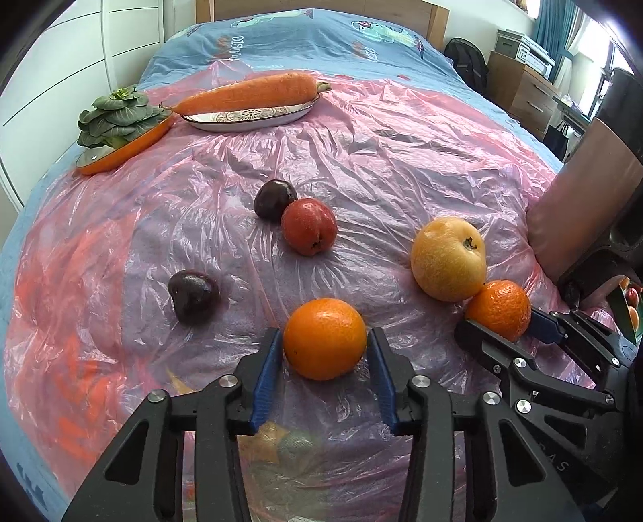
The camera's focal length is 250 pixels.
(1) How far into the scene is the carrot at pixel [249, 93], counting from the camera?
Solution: The depth of the carrot at pixel [249, 93] is 23.5 cm.
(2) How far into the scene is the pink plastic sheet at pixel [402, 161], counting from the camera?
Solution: The depth of the pink plastic sheet at pixel [402, 161] is 19.3 cm.
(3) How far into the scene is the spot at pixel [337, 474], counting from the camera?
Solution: The depth of the spot at pixel [337, 474] is 8.3 cm.
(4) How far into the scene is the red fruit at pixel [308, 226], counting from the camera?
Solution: The depth of the red fruit at pixel [308, 226] is 13.1 cm.
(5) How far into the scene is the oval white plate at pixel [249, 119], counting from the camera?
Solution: The depth of the oval white plate at pixel [249, 119] is 22.1 cm.
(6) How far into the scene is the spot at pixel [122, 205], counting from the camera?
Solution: The depth of the spot at pixel [122, 205] is 15.0 cm.
